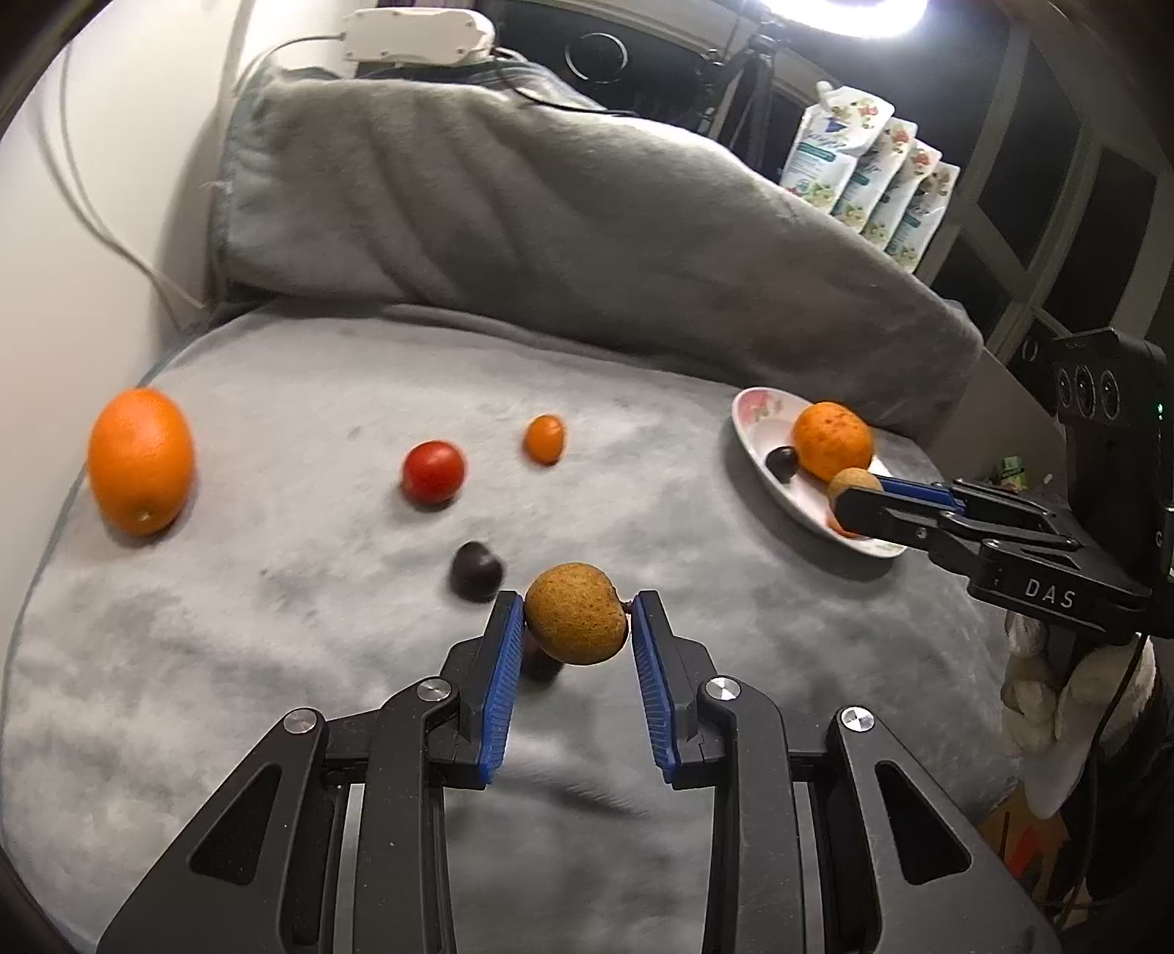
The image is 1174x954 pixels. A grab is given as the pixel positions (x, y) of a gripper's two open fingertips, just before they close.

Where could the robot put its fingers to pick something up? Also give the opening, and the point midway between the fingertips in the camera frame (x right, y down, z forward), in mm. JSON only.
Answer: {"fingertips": [[429, 561], [528, 581]], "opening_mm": 44, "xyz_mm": [-43, 36, 191]}

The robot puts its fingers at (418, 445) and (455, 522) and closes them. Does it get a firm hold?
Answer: Yes

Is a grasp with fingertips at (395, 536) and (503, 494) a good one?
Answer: No

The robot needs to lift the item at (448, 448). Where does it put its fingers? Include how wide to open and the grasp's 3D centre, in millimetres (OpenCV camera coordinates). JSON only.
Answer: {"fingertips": [[378, 494], [481, 461]], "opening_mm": 58, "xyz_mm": [-73, -6, 218]}

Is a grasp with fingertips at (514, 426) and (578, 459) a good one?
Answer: Yes

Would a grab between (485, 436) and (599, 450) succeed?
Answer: Yes

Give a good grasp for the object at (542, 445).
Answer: [[508, 432], [580, 454]]

